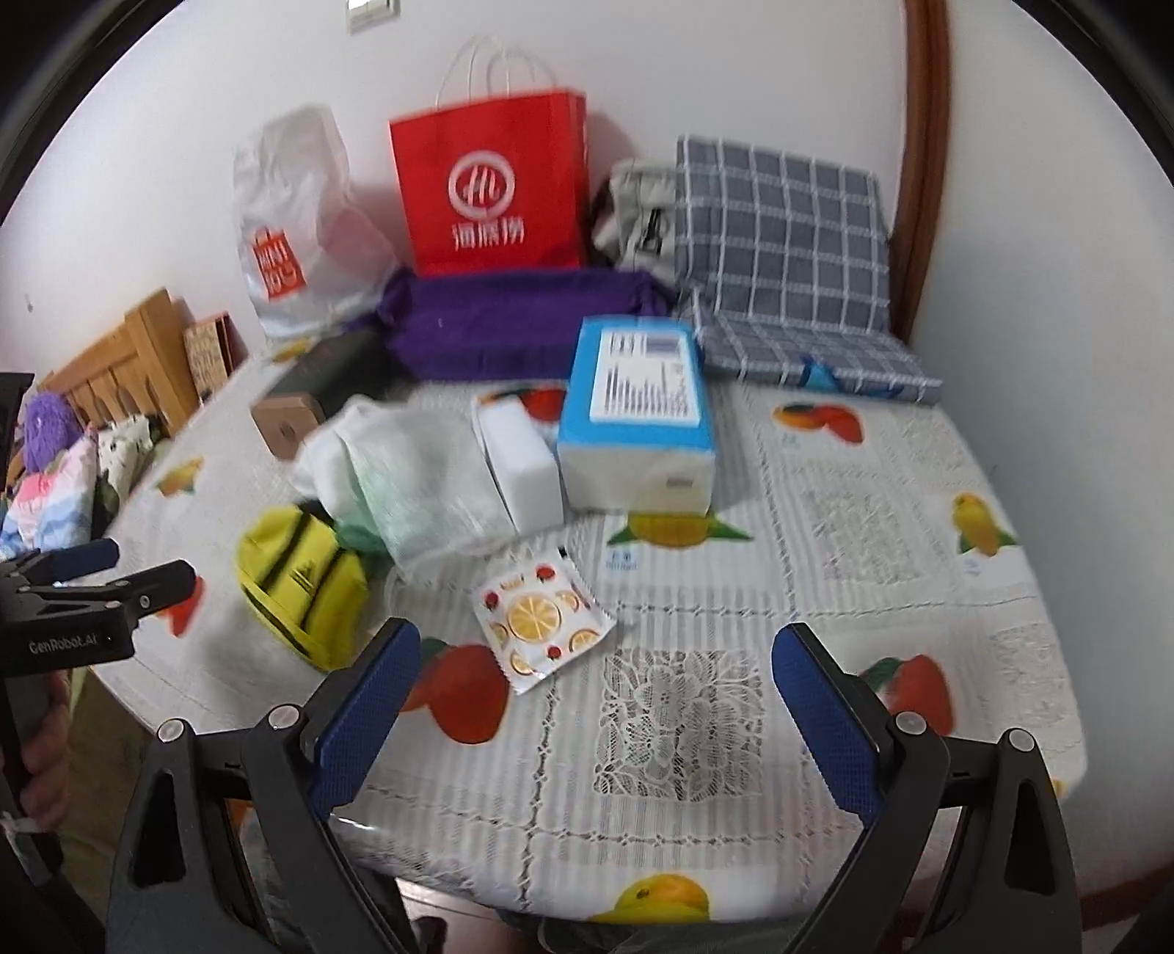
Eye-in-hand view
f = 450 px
Input: The spot occupied by the white sponge block at [523, 465] is where the fruit-print sachet at [540, 617] needs to end up; what move in the camera's left/right, up/down and forward/back directions gets it there?
Output: Left by 0.4 in; up by 3.1 in; forward by 0.6 in.
Input: Does the fruit-print sachet have a width below 1 in?
Output: Nope.
